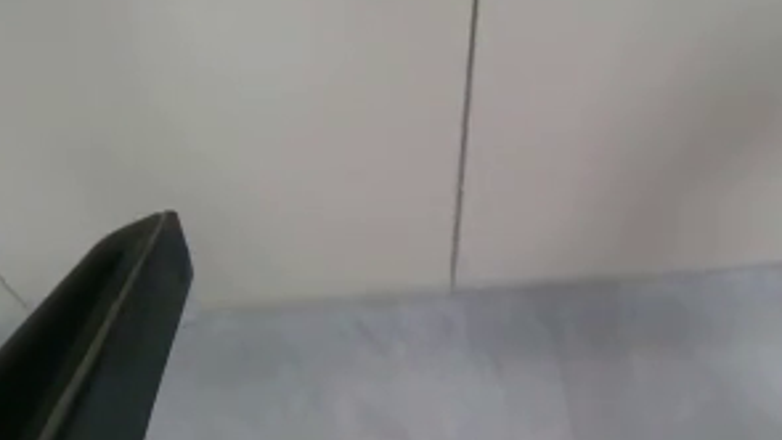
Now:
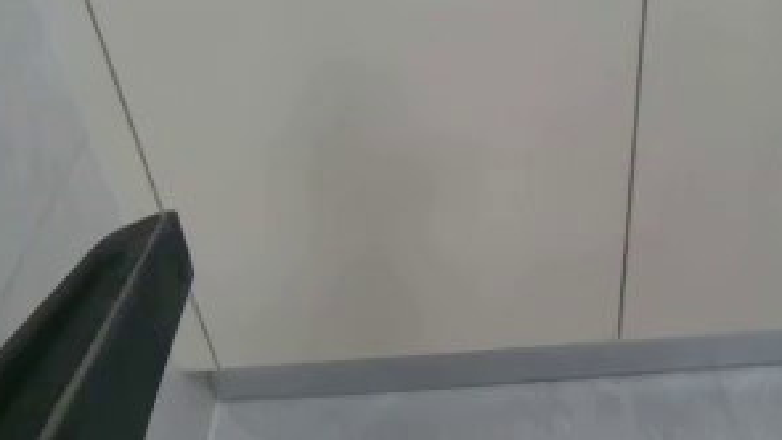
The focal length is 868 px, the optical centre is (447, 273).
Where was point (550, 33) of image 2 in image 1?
[358, 70]
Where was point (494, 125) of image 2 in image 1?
[303, 146]
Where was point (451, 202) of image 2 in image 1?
[264, 205]
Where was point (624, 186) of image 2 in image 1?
[449, 188]
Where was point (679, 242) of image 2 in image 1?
[509, 225]
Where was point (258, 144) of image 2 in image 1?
[32, 166]
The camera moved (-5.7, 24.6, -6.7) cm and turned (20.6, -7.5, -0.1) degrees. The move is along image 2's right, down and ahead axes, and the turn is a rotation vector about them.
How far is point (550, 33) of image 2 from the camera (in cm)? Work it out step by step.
Match in image 1: (358, 70)
Lens distortion: small
With the camera's turn undone = (358, 70) rotated by (-20.6, 7.5, 0.1) degrees = (474, 387)
Shift in y = 387 - 33 = 354 px
Pixels from centre = 387 - 273 = 114 px
Depth = (focal length * move down - pixels from centre * move ahead) / shift = (868 * 24.6 - 114 * (-6.7)) / 354 = (21352.8 - (-763.8)) / 354 = 22116.6 / 354 = 62.5 cm
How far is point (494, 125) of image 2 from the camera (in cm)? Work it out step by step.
Match in image 1: (303, 146)
Lens distortion: small
With the camera's turn undone = (303, 146) rotated by (-20.6, 7.5, 0.1) degrees = (418, 462)
Shift in y = 462 - 125 = 337 px
Pixels from centre = 462 - 273 = 189 px
Depth = (focal length * move down - pixels from centre * move ahead) / shift = (868 * 24.6 - 189 * (-6.7)) / 337 = (21352.8 - (-1266.3)) / 337 = 22619.1 / 337 = 67.1 cm
